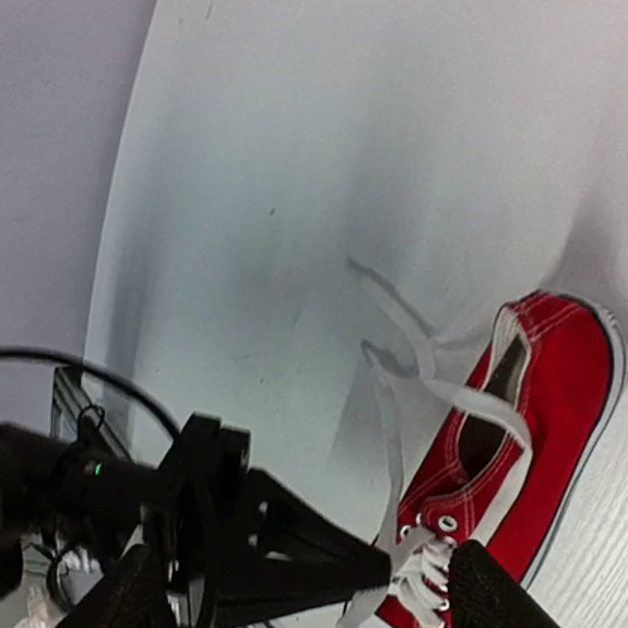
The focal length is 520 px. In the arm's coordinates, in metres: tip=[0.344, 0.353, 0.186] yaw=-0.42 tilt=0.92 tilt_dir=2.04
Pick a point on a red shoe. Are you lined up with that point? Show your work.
Red shoe: pixel (495, 478)
Where the gripper would land if lowered vertically: (317, 564)
Error right in the picture ≈ -0.025 m (as if seen from straight overhead; perspective puts the point's pixel right of the landing spot)
Error up in the picture ≈ -0.015 m (as if seen from straight overhead; perspective puts the point's pixel above the landing spot)
Picture right, in the arm's axes = (cos(yaw), sin(yaw)) = (cos(-0.42), sin(-0.42)) = (0.913, -0.408)
Picture up, in the arm's axes = (-sin(yaw), cos(yaw)) = (0.408, 0.913)
Move = error right * picture right + error up * picture up = -0.025 * (0.913, -0.408) + (-0.015) * (0.408, 0.913) = (-0.029, -0.003) m
Goal = tip + move = (0.344, 0.353) + (-0.029, -0.003) = (0.315, 0.350) m
Distance to move = sqrt((-0.029)^2 + (-0.003)^2) = 0.029 m
Lined up (within 0.02 m)? 0.029 >= 0.02, so no
